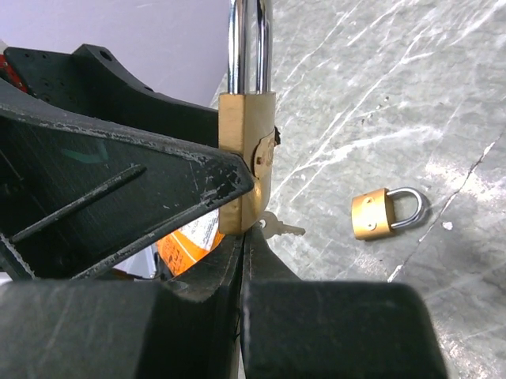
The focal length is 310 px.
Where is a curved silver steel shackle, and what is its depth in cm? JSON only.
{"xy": [239, 39], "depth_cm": 9.7}
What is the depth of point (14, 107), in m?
0.10
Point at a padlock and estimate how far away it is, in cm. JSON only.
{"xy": [373, 212], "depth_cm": 24.4}
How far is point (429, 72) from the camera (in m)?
0.25
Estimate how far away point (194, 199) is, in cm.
10.5
